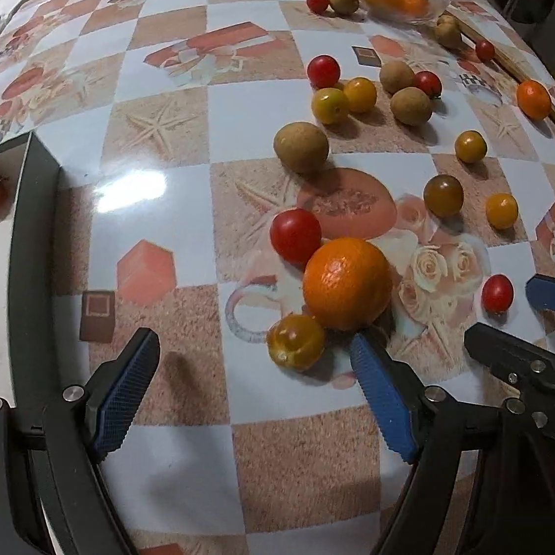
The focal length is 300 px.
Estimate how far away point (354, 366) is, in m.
0.115
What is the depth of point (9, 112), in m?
0.180
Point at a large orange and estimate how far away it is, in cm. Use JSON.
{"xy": [347, 282], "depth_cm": 10.3}
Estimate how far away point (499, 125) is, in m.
0.170
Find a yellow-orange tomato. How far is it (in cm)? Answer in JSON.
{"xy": [296, 340], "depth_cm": 11.0}
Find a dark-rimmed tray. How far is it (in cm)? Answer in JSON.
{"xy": [27, 229], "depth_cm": 11.8}
